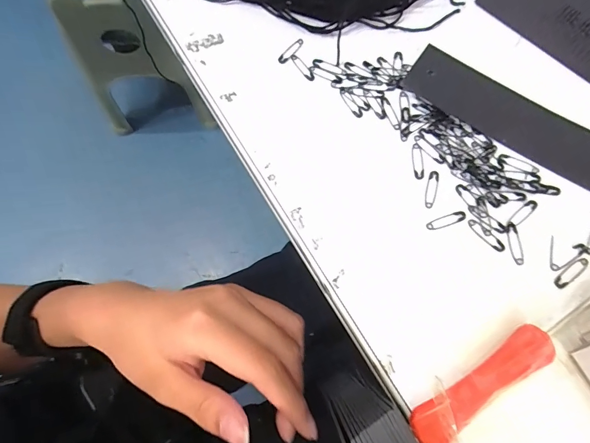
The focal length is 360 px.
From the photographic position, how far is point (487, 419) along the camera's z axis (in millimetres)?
141

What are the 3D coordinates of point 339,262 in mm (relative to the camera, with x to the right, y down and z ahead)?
(20, 18, 161)

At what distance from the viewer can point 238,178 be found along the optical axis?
3.787 feet

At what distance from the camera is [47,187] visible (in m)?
1.360

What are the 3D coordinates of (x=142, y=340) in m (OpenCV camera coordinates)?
(-0.085, 0.066, 0.203)

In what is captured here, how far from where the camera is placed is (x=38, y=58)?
1.097 m

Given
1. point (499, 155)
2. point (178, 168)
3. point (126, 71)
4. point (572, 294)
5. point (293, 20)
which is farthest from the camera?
point (178, 168)

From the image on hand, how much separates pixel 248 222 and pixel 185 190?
239 millimetres

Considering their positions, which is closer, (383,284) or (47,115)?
(383,284)

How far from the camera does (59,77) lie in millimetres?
1132

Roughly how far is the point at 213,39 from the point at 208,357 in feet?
0.546

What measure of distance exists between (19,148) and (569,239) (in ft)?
5.354

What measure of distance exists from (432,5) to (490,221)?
129 mm

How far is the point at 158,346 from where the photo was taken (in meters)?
0.194

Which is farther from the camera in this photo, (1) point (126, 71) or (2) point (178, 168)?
(2) point (178, 168)

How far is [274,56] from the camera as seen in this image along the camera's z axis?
0.194 metres

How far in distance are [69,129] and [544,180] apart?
4.434 ft

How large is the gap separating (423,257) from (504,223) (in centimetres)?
4.1

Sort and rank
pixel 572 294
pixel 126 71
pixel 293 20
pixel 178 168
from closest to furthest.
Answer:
pixel 572 294 < pixel 293 20 < pixel 126 71 < pixel 178 168

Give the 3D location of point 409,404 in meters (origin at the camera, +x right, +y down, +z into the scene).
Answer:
(0.045, 0.072, 0.143)

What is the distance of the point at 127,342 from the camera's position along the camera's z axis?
0.207m

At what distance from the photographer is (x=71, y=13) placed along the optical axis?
68.6 centimetres

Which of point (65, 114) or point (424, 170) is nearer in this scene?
point (424, 170)
